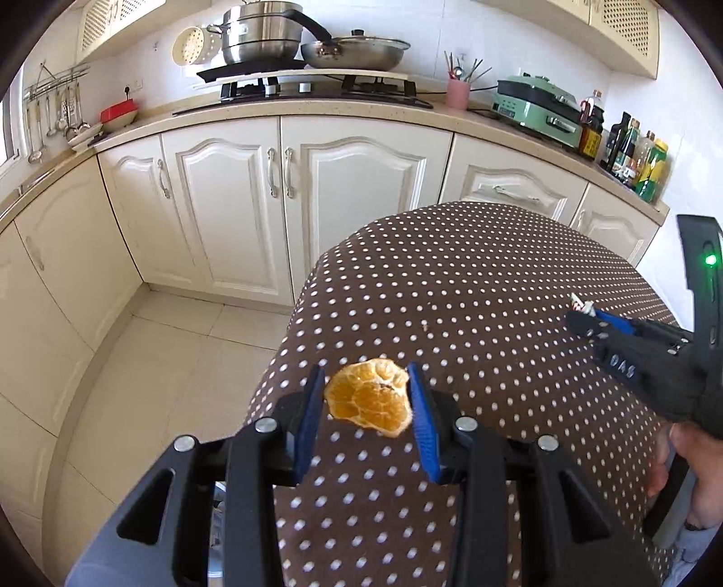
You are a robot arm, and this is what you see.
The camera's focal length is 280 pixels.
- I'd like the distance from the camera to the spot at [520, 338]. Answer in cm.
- ~18.7 cm
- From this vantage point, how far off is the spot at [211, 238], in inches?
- ~32.4 in
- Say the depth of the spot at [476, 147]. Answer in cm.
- ~53.8 cm
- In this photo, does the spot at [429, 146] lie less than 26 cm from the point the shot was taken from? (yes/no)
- no
